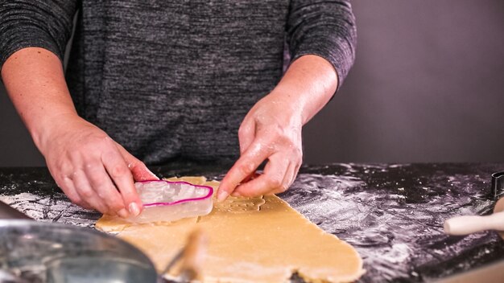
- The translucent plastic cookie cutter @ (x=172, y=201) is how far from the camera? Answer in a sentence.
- That's 1090 millimetres.
